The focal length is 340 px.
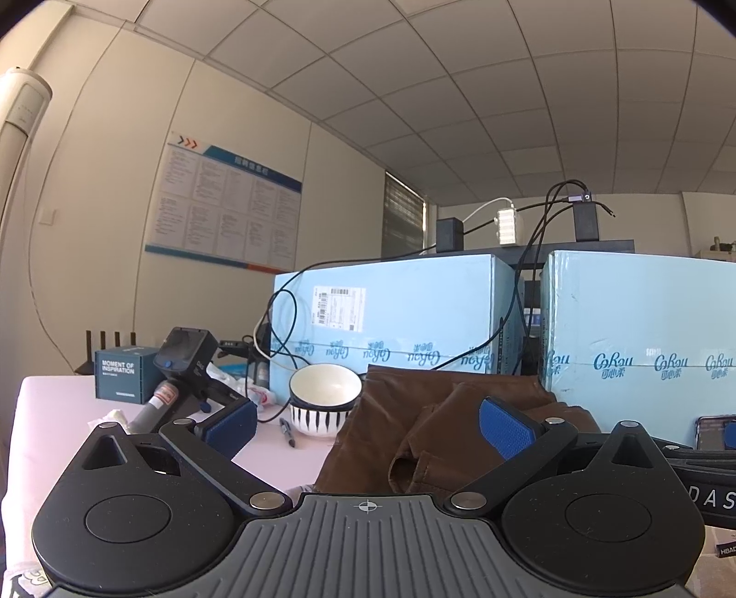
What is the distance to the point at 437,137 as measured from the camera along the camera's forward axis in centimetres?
280.0

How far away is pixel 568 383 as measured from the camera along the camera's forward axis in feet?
1.17

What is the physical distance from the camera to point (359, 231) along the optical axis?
318.2 cm

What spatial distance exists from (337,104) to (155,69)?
4.785ft

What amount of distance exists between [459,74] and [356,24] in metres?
0.81

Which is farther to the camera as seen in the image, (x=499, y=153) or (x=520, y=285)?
(x=499, y=153)

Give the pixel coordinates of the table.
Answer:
(60,414)

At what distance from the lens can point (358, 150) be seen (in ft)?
10.25

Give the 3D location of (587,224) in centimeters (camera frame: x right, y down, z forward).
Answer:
(31.6, -13.5, 41.4)

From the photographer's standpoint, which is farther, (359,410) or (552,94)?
(552,94)

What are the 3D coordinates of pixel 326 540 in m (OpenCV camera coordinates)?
(-0.007, 0.038, 0.049)

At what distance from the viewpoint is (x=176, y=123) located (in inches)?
64.73

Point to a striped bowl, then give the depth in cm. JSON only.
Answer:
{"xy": [324, 398], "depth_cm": 51.7}

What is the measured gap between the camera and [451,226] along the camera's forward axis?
57.4cm

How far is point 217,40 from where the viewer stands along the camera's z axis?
149.4 cm

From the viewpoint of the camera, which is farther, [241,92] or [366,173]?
[366,173]

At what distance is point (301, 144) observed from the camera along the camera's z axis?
99.55 inches

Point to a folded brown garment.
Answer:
(414, 414)

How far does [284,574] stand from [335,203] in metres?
3.04

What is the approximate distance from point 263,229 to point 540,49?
7.384ft

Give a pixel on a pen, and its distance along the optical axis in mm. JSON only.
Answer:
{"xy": [288, 433], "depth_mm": 476}
